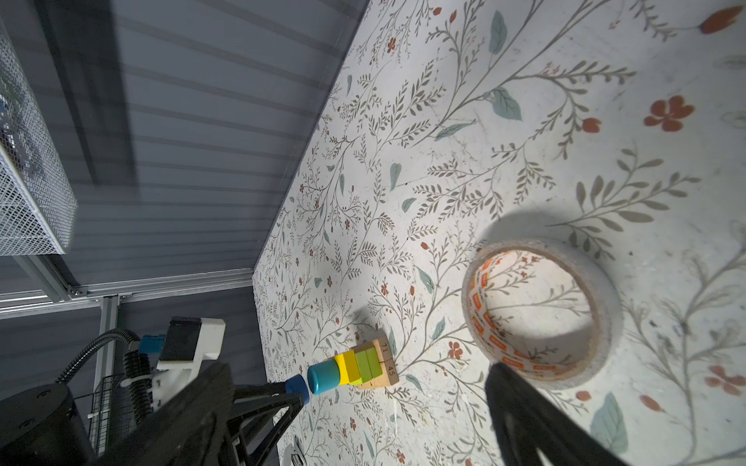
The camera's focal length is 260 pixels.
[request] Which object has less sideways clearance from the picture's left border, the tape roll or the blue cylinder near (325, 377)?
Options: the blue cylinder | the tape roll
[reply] the blue cylinder
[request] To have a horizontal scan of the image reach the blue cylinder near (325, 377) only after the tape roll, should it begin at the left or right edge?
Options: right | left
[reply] right
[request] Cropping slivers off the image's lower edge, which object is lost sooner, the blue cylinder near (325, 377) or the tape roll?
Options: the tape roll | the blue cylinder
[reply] the blue cylinder
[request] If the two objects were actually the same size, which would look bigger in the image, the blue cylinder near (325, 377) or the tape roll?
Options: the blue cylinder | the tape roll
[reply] the tape roll
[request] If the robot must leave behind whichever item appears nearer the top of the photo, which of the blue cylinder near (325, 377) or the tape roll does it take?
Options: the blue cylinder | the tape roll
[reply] the blue cylinder
